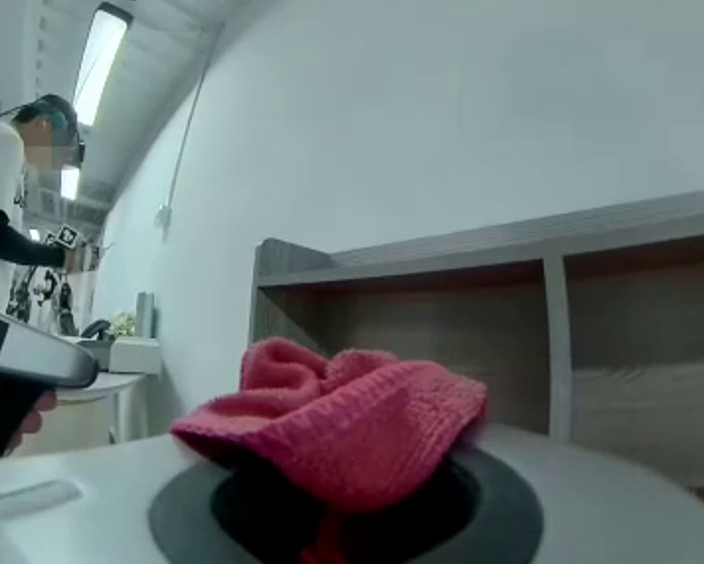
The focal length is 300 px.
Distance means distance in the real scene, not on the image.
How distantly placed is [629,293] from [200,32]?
2280 mm

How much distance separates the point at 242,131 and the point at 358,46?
0.450 meters

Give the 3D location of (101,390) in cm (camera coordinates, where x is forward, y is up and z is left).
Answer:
(54.7, -25.7, 55.6)

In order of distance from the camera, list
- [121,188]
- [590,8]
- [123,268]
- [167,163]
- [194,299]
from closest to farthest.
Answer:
[590,8], [194,299], [167,163], [123,268], [121,188]

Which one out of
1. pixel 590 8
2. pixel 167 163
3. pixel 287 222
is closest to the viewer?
pixel 590 8

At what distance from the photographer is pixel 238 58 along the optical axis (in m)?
0.984

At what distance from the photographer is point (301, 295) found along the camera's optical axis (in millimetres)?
410

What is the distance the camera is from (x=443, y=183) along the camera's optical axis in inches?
14.34

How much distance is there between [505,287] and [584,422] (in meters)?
0.152

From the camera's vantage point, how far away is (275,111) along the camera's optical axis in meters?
0.685

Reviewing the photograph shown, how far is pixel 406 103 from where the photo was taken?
1.375 ft

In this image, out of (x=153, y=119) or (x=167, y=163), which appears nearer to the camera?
(x=167, y=163)

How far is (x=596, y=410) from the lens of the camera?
0.220 meters

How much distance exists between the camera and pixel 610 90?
230mm

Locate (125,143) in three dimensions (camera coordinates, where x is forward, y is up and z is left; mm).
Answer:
(2423, 1356, 2325)

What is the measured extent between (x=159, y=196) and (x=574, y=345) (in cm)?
167.3

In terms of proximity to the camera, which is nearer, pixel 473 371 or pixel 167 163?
pixel 473 371

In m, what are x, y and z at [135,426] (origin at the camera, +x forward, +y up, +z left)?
(1.141, -0.678, 0.974)

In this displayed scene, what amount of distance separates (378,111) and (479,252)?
14.68 inches

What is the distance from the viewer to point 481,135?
0.335m

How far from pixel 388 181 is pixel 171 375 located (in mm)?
909

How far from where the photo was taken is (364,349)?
15.97 inches

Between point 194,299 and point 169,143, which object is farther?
point 169,143
